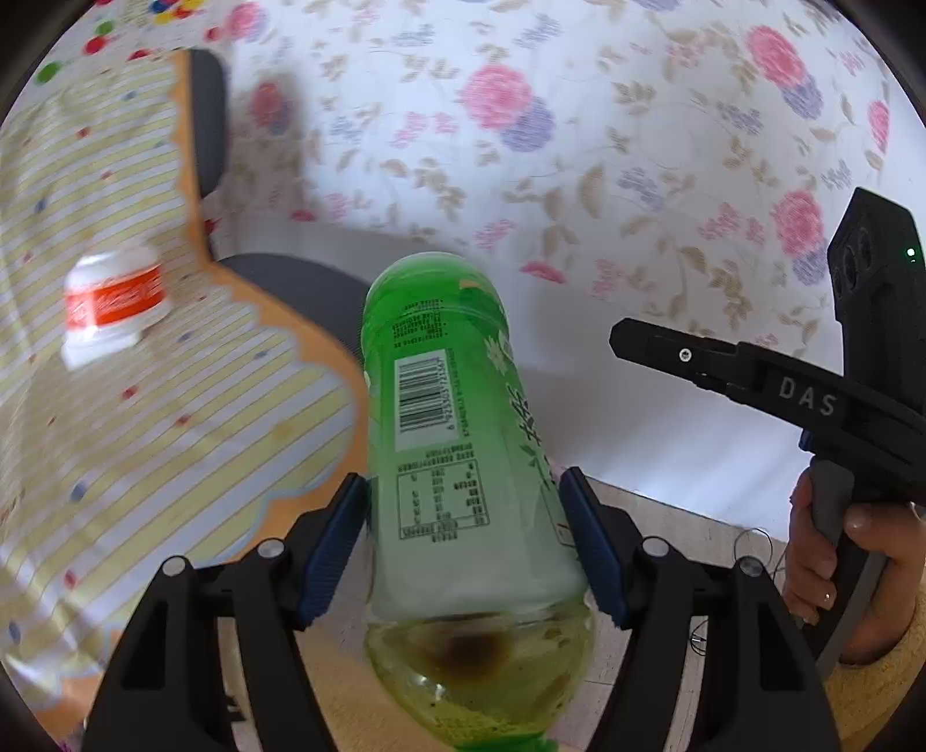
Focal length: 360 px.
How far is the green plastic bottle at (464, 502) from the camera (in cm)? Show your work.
Physical size ≈ 5.3 cm
Edge pixels: (370, 503), (560, 501)
Apparent size = √((560 − 370)² + (503 − 501)²) = 190 px
Distance = focal length × physical size ÷ apparent size = 360 × 5.3 ÷ 190 = 10.0 cm
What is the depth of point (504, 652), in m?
0.067
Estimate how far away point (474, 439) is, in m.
0.099
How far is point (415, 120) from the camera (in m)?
0.446
